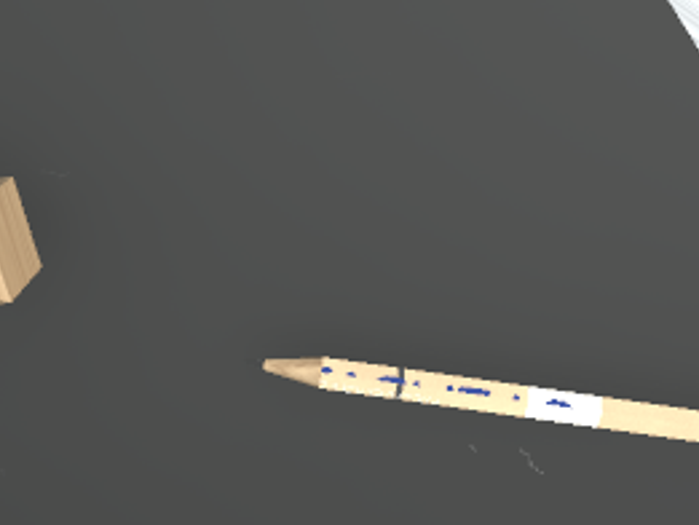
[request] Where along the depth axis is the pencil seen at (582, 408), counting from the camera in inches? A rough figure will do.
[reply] Approximately 8 inches.
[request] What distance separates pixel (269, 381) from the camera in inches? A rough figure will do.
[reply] Approximately 8 inches.
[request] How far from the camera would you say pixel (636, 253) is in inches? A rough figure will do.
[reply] Approximately 7 inches.
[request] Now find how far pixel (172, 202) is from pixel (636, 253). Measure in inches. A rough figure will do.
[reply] Approximately 4 inches.
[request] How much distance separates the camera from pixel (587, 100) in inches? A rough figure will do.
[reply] Approximately 7 inches.
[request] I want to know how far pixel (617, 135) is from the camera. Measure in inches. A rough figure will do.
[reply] Approximately 7 inches.
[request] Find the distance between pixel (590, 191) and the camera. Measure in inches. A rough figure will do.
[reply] Approximately 7 inches.
